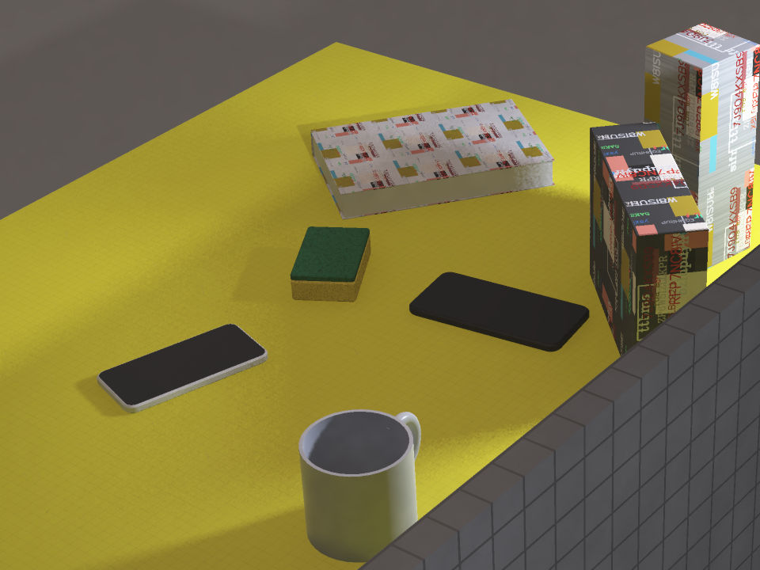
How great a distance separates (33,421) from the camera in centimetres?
165.3

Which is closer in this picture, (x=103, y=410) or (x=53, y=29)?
(x=103, y=410)

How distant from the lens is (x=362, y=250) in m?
1.819

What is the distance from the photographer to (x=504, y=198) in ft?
6.398

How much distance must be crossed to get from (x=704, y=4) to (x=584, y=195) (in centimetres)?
281.7

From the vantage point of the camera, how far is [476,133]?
2.014 metres

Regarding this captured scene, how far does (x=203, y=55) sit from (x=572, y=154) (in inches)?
103.43

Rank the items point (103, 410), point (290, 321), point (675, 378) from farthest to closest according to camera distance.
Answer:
point (290, 321) > point (103, 410) > point (675, 378)

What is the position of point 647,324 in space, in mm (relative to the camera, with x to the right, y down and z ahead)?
(224, 33, 1605)

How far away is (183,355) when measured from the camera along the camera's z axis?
1.714 m

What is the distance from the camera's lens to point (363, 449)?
1.514m

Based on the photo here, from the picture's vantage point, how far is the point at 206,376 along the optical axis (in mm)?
1683

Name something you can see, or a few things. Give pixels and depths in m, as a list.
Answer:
- phone (181, 368): 1.696 m
- box (641, 231): 1.565 m

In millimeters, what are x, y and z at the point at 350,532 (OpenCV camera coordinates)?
(-22, 187, 1451)

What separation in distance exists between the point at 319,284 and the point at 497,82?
2597 millimetres

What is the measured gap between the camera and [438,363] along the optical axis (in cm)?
169.5

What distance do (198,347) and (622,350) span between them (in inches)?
14.90

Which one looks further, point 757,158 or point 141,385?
point 757,158
